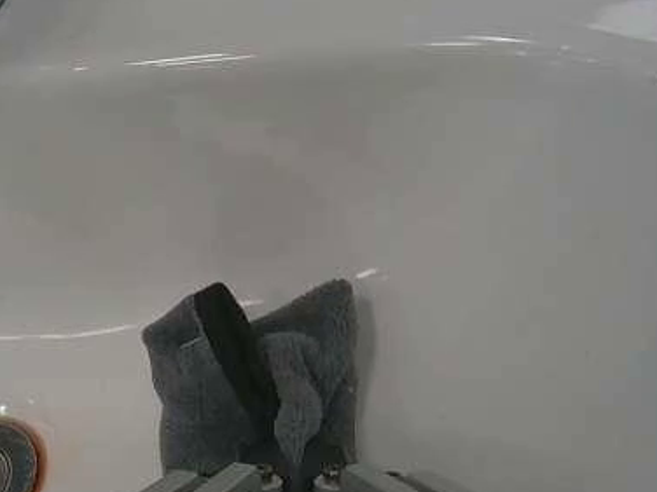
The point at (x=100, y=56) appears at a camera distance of 22.4cm.
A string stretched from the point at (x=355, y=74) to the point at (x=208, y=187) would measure 6.4cm.
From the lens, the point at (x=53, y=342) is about 28.6cm away.
